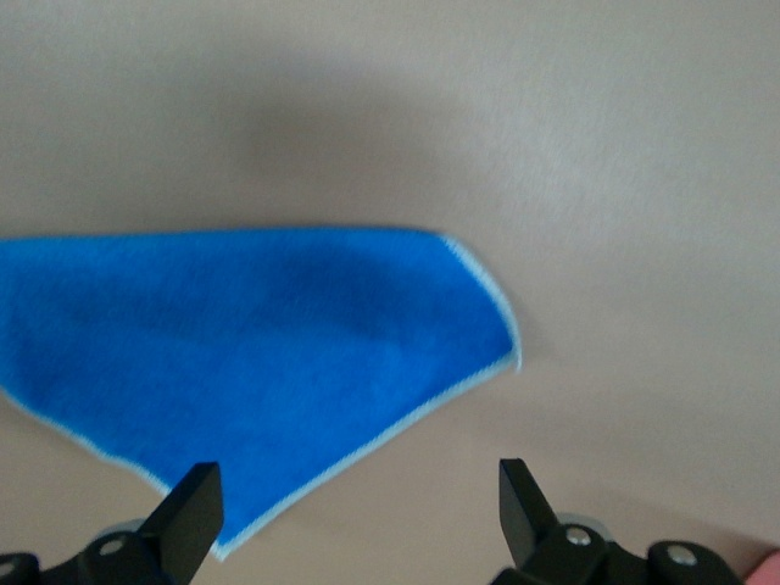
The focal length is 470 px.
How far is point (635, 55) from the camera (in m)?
0.209
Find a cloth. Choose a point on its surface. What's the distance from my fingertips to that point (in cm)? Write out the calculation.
Where the fingertips would meet: at (361, 466), depth ≈ 16.4 cm
Cloth: at (269, 354), depth ≈ 25.8 cm
Ahead = object depth - fingertip depth = 25.8 - 16.4 = 9.4 cm
Right of the fingertips ≈ -5.6 cm
Down from the fingertips ≈ -2.7 cm
Total distance = √(ahead² + right² + down²) = √(9.4² + (-5.6)² + (-2.7)²) = 11.3 cm
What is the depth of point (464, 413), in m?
0.270
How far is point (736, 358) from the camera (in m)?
0.252
